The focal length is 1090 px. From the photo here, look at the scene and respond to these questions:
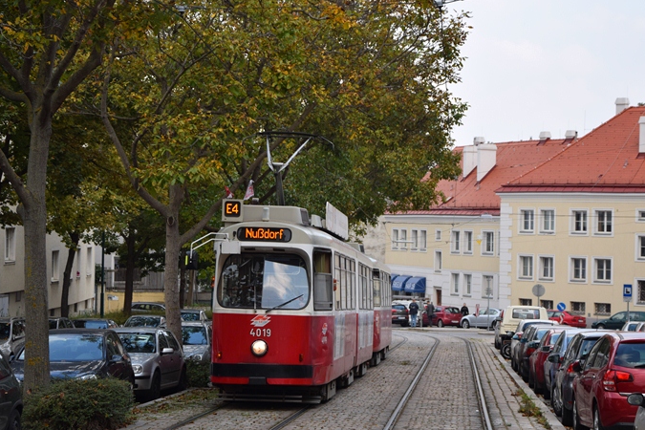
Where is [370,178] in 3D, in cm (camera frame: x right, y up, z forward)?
(169, 130, 3859)

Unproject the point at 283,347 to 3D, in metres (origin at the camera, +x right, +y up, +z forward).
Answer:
(-0.67, -2.26, 18.61)

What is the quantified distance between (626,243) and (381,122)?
136 feet

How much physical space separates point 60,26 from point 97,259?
62.6 metres

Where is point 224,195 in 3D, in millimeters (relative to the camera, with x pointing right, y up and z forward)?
(-3056, 608, 33942)

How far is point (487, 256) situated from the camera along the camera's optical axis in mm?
79494

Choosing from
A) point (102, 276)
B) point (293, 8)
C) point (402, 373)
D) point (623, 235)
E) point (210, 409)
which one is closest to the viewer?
point (210, 409)

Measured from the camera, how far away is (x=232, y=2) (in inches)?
883

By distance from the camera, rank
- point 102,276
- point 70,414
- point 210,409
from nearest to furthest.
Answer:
point 70,414, point 210,409, point 102,276

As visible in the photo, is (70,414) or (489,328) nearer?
(70,414)

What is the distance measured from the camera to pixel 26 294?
52.6ft

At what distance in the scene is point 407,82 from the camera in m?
31.5

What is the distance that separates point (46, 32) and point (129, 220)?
3034 cm

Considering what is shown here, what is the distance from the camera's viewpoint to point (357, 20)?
27.4 metres

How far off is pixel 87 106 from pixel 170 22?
985 centimetres

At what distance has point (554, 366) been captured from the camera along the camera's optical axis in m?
21.0

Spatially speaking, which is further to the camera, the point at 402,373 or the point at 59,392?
the point at 402,373

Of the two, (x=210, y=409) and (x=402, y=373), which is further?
(x=402, y=373)

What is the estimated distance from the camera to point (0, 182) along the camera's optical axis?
98.7 ft

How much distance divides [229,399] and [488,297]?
58.4 metres

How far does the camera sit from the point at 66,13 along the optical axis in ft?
50.9

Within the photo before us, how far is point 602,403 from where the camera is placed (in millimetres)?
13790

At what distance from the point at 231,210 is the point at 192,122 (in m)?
3.33
